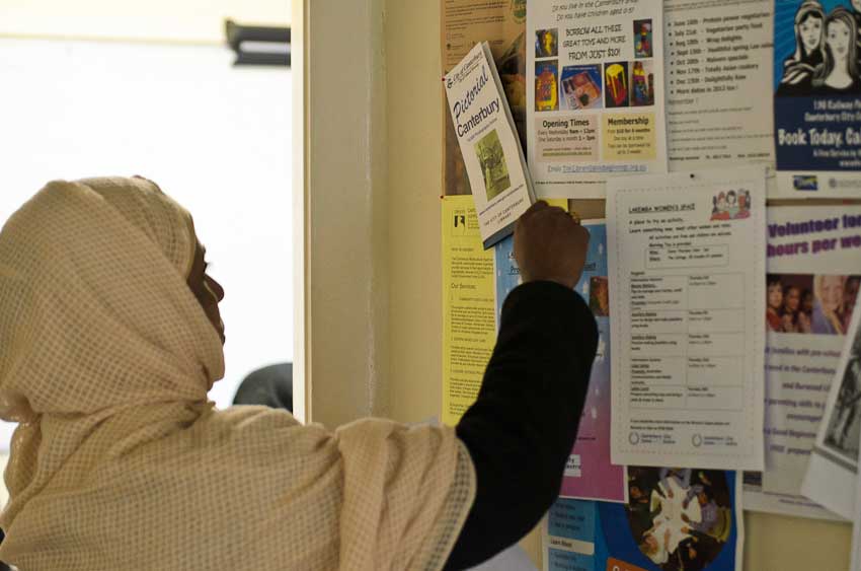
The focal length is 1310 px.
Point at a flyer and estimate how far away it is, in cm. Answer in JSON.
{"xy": [688, 318], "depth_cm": 126.0}
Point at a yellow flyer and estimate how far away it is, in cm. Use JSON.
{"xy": [464, 305], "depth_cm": 145.1}
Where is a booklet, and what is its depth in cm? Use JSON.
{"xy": [487, 143], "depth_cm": 139.7}
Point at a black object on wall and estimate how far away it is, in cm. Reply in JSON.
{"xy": [258, 44], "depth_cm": 323.9}
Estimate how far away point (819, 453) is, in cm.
119.5
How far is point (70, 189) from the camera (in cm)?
120.2
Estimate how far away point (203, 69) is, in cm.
330.9
